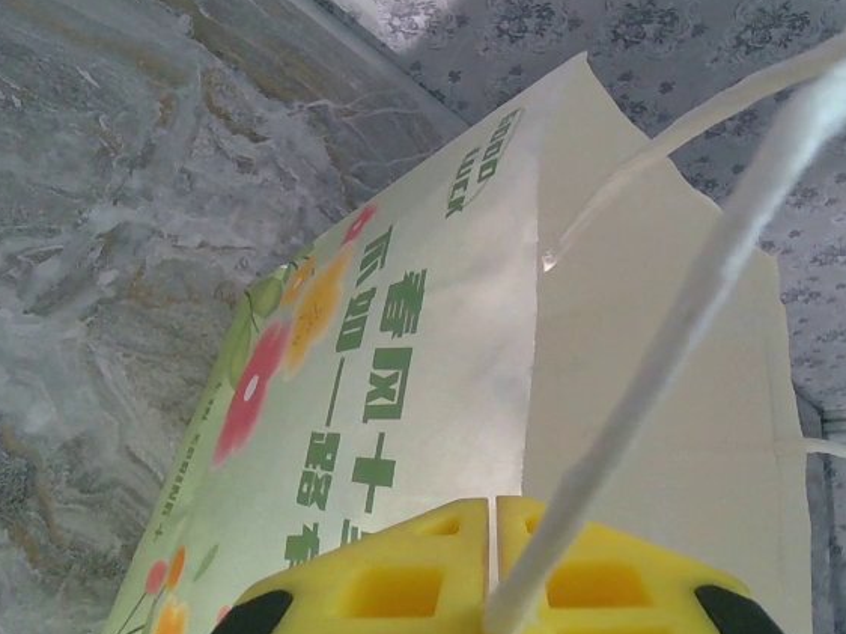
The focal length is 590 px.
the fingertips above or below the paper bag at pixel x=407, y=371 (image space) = below
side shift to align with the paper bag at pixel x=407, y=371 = 2.0 cm to the left
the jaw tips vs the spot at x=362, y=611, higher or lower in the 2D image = higher
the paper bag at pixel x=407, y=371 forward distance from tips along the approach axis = 5.7 cm
